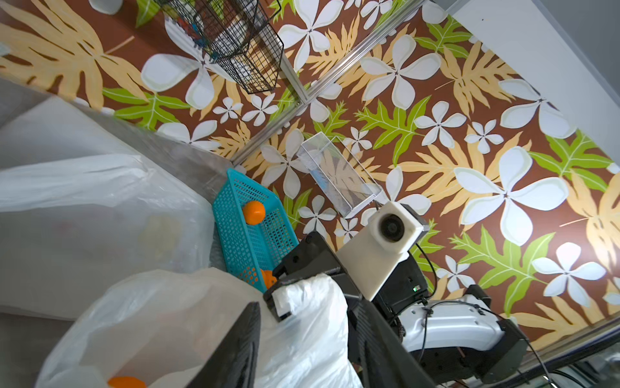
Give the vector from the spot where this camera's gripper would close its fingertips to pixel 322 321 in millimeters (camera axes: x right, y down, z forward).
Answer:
(8, 21, 32)

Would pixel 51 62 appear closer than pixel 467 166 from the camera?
Yes

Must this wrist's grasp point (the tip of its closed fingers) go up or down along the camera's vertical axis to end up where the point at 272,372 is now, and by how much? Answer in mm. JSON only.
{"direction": "down", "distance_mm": 32}

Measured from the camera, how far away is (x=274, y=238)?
729mm

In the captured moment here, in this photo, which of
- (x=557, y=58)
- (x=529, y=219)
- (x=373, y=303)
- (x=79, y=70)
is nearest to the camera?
(x=373, y=303)

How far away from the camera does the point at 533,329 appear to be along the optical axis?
595 millimetres

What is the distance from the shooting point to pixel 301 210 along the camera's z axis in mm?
840

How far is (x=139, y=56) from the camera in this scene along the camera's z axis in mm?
454

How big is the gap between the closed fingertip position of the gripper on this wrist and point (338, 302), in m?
0.052

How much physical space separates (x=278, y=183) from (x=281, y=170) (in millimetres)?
51

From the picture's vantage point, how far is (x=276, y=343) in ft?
0.381

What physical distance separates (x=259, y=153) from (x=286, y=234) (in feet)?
1.229

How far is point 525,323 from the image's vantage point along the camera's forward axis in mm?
601

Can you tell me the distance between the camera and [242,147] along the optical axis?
91.6cm

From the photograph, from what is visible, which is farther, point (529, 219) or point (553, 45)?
point (553, 45)

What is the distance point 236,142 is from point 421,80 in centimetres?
71.1

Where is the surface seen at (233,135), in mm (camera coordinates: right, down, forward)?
(-286, -199, 827)

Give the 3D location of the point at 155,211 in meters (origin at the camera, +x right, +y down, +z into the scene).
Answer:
(-0.307, 0.037, 0.434)

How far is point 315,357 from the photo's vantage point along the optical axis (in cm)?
11.9

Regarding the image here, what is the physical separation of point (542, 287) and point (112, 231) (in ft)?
3.311

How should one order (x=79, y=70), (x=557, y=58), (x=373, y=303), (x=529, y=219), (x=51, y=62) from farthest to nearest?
1. (x=557, y=58)
2. (x=529, y=219)
3. (x=79, y=70)
4. (x=51, y=62)
5. (x=373, y=303)

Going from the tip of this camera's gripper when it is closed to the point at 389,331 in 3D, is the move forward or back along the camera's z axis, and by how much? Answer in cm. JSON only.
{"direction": "back", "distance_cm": 2.1}

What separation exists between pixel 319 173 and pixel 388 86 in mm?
399

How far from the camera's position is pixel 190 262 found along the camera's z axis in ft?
1.432

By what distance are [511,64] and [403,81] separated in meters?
0.394

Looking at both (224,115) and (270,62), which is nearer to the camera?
(270,62)

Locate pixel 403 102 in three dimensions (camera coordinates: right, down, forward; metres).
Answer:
(0.333, -0.296, 0.764)
